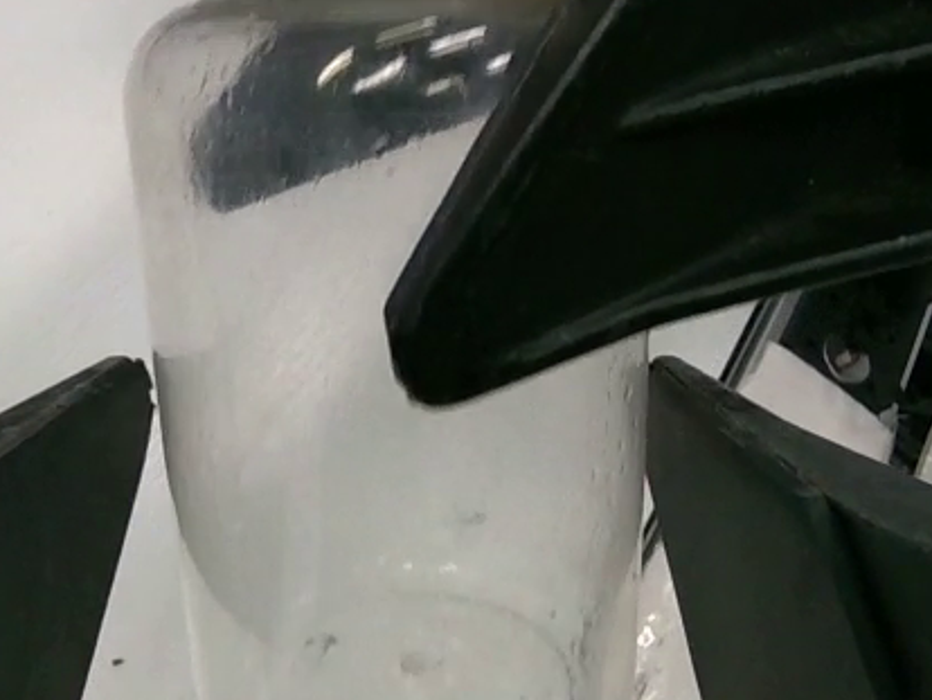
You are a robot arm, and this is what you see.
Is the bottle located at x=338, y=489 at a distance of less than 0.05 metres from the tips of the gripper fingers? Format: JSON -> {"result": true}
